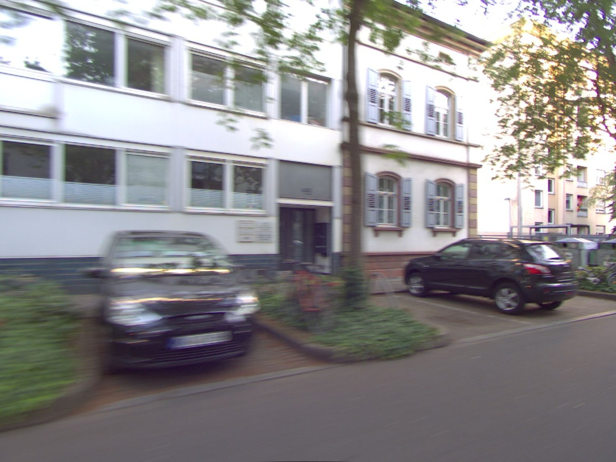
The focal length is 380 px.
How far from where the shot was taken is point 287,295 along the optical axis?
6.52 metres

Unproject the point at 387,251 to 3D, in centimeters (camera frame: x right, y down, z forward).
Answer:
(294, 73, 1393)

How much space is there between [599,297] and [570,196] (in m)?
32.9

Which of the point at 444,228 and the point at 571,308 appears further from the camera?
the point at 444,228

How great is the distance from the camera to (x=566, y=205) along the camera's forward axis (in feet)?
122

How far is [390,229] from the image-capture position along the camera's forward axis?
14113 mm

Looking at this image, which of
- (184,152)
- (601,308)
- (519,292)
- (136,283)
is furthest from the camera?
(184,152)

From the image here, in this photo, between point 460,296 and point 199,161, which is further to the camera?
point 199,161

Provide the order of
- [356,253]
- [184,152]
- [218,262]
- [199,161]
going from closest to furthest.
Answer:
[218,262] → [356,253] → [184,152] → [199,161]

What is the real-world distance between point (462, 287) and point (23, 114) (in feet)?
35.7

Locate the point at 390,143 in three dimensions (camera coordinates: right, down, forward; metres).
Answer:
(1.51, -1.53, 6.90)

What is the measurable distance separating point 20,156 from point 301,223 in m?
9.39

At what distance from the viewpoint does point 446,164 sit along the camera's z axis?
15649 millimetres

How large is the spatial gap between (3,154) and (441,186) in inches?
595

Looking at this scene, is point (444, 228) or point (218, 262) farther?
point (444, 228)

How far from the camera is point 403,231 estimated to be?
47.4ft

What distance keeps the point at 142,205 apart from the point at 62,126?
2.45 m

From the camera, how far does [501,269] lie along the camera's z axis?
826 centimetres

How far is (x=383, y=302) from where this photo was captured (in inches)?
358

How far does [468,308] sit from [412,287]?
2.26 m

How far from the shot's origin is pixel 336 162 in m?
12.9

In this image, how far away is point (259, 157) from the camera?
11.5m

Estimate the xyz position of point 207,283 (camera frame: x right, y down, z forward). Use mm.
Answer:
(-1223, 618, 4613)
